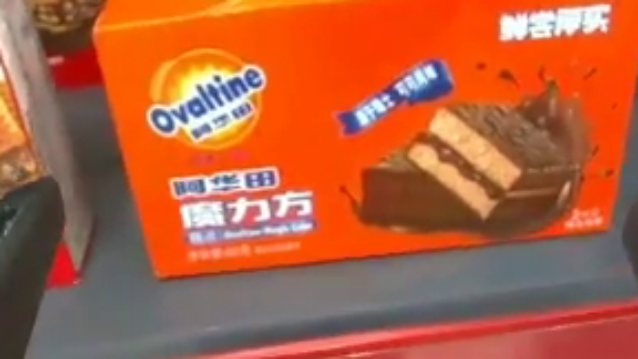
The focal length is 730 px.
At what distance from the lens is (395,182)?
262 mm

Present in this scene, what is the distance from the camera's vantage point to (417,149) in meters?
0.256

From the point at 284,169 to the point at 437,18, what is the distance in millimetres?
72

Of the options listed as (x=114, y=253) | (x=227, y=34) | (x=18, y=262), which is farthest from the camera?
(x=114, y=253)

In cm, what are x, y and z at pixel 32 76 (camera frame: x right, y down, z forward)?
(-9.6, -3.4, 24.2)

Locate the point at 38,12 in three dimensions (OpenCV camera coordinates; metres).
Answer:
(-0.159, -0.094, 0.413)

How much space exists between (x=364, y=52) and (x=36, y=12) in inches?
9.97

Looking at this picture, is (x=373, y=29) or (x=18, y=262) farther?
(x=373, y=29)

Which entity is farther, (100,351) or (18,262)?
(100,351)

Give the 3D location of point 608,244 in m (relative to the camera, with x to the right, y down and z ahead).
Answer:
(0.107, 0.025, 0.272)

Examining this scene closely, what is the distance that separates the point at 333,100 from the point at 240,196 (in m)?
0.050

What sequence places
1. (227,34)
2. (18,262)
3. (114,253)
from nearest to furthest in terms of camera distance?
1. (18,262)
2. (227,34)
3. (114,253)

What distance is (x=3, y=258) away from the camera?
0.100 metres

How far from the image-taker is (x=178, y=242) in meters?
0.273

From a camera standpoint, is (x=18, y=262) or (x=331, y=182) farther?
(x=331, y=182)

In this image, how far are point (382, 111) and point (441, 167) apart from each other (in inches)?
1.21

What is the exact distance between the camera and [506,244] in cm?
27.7

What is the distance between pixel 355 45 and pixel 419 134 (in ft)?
0.128

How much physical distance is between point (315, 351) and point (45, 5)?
279mm

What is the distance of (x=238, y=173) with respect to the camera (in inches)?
10.21

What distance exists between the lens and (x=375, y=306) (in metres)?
0.255

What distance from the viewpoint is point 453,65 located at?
241 millimetres

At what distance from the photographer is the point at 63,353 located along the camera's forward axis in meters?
0.242
